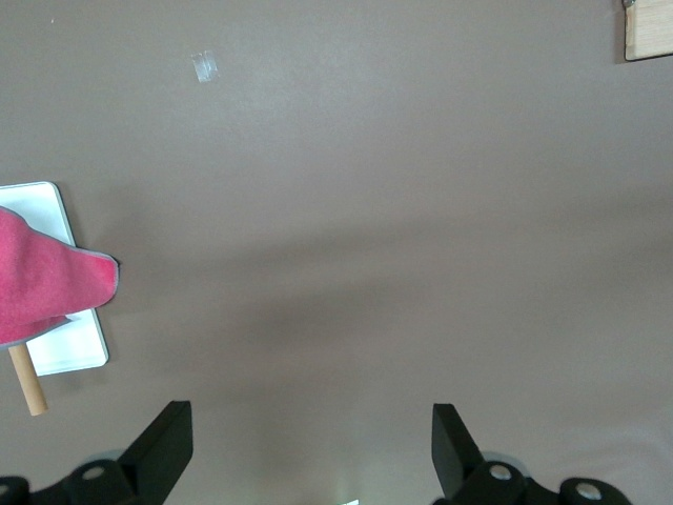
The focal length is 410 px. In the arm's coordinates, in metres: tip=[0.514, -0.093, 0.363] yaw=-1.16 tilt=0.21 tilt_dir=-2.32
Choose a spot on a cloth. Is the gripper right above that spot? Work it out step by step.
Cloth: at (53, 279)
Going straight down, the gripper lands at: (306, 228)
Error right in the image ≈ -0.274 m
Error up in the image ≈ -0.032 m
Image right, in the arm's axes = (cos(yaw), sin(yaw)) = (cos(-1.16), sin(-1.16)) = (0.399, -0.917)
Image up, in the arm's axes = (-sin(yaw), cos(yaw)) = (0.917, 0.399)
Move = error right × image right + error up × image up = -0.274 × (0.399, -0.917) + (-0.032) × (0.917, 0.399) = (-0.139, 0.238) m
Goal = tip + move = (0.514, -0.093) + (-0.139, 0.238) = (0.375, 0.145) m
Length of the move = √((-0.139)² + 0.238²) = 0.276 m
Lined up (within 0.02 m)? 0.276 ≥ 0.02, so no
